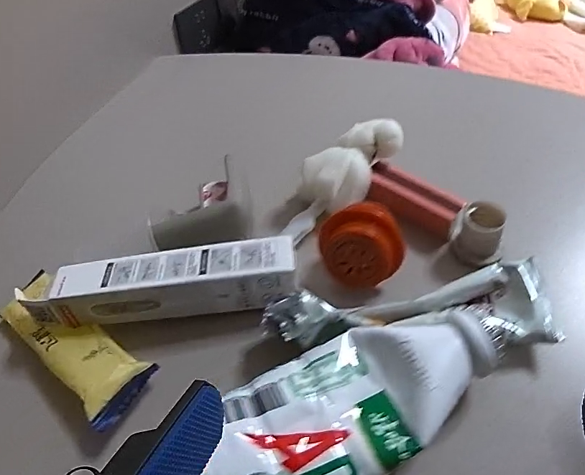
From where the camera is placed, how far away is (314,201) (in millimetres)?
267

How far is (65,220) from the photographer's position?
0.324 metres

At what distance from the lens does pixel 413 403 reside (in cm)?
15.6

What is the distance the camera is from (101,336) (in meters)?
0.225

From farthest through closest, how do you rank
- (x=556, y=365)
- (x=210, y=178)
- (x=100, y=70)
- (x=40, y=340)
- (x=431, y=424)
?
1. (x=100, y=70)
2. (x=210, y=178)
3. (x=40, y=340)
4. (x=556, y=365)
5. (x=431, y=424)

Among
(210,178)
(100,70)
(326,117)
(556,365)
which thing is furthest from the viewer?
(100,70)

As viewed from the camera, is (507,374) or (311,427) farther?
(507,374)

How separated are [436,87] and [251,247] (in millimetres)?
242

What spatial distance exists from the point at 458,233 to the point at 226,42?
516 millimetres

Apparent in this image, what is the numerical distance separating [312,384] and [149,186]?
22.2cm

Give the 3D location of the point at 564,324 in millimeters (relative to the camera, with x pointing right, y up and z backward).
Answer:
(140, -45, -196)

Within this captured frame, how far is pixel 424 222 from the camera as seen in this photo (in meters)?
0.250

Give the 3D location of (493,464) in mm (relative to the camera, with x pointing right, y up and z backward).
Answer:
(83, -100, -160)

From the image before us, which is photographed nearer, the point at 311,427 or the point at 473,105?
the point at 311,427

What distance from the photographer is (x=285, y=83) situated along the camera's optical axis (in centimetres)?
40.1

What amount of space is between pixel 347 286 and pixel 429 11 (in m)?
0.483

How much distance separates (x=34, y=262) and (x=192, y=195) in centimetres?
13.7

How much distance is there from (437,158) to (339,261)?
0.129 metres

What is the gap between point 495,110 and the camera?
13.06 inches

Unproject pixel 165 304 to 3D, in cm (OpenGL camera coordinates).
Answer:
(-6.8, -3.3, -22.6)

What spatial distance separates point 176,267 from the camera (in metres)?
0.223

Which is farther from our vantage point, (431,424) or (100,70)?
(100,70)

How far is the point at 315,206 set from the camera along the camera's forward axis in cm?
26.3
